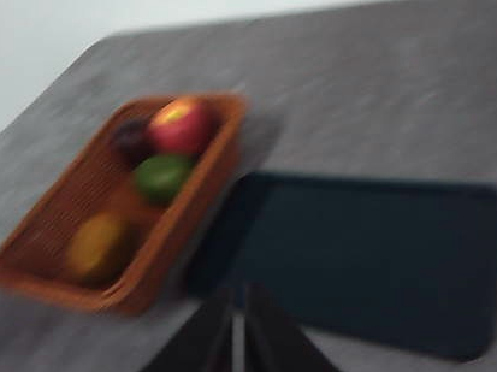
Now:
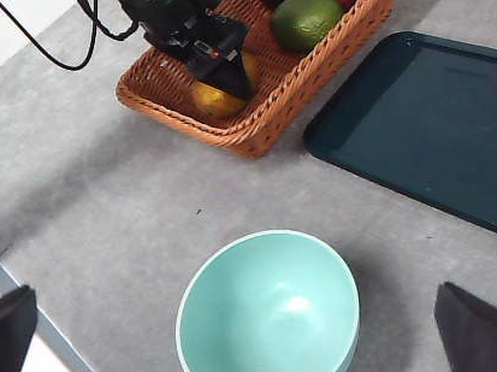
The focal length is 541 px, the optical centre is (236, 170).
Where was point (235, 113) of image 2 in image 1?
[110, 275]
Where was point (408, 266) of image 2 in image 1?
out of view
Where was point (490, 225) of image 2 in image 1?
[358, 333]
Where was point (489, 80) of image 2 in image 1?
[330, 202]
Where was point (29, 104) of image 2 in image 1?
out of view
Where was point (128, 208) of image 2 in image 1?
out of view
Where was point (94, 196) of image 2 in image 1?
out of view
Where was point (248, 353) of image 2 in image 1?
out of view
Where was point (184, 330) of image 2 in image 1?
out of view
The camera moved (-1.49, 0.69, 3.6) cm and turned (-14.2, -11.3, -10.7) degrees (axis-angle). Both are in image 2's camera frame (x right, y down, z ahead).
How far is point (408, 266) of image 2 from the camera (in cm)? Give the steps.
In image 1: out of view, so can't triangulate
Estimated depth ≈ 38.3 cm
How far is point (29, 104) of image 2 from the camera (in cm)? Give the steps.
In image 1: out of view, so can't triangulate
Estimated depth ≈ 70.8 cm
